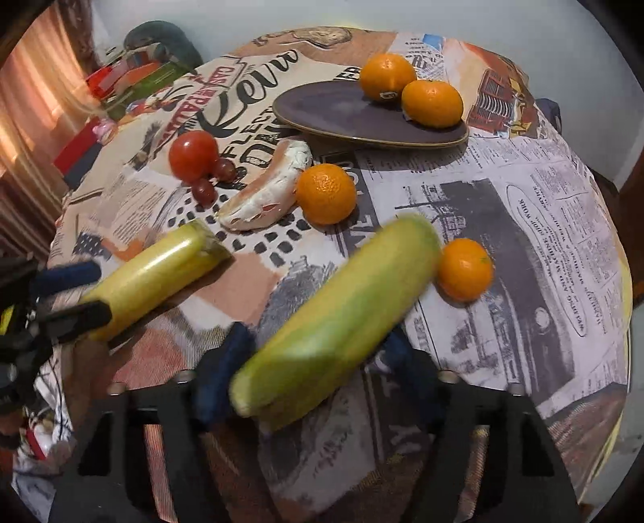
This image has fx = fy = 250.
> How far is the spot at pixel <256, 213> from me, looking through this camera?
0.147 m
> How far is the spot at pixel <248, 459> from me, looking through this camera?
0.081 m
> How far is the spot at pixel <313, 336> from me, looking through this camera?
0.087 m
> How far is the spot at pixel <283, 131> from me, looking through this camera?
0.219 m
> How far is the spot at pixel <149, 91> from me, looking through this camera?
0.880 m
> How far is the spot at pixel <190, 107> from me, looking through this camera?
0.278 m
